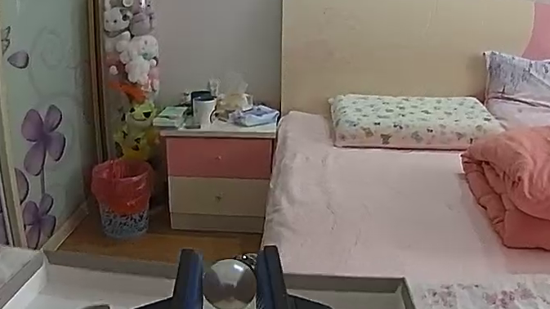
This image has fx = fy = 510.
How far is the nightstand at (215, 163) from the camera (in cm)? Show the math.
True size ≈ 47.4 cm
Opposite edges: (211, 230), (218, 122)
Apparent size = √((218 − 211)² + (230 − 122)²) = 108 px
Depth = focal length × true size / apparent size = 510 × 47.4 / 108 = 223.8 cm
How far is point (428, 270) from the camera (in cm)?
102.7
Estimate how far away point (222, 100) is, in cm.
224.6
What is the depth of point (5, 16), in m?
1.600
